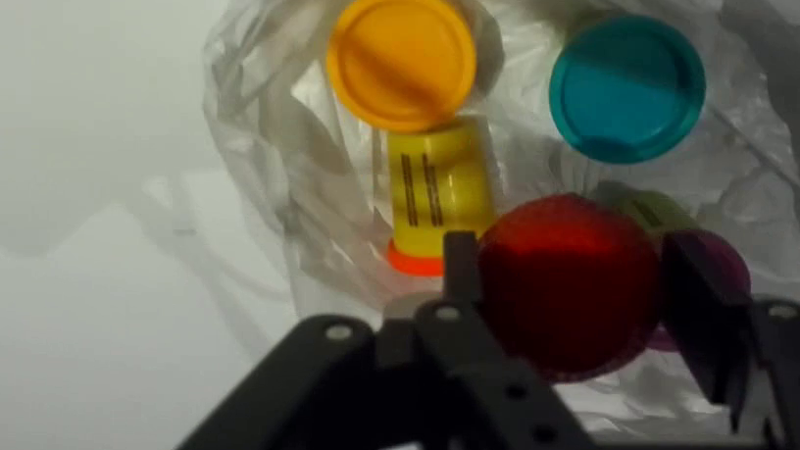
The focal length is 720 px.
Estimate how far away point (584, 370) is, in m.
0.166
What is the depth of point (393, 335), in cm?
12.7
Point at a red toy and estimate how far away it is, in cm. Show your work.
Location: (568, 256)
Endpoints: (563, 195), (578, 379)
Apparent span = sqrt((578 - 563)^2 + (379 - 195)^2) = 185 px
Real span: about 4.5 cm
Depth = focal length * real span / apparent span = 720 * 4.5 / 185 = 17.5 cm
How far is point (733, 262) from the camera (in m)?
0.263
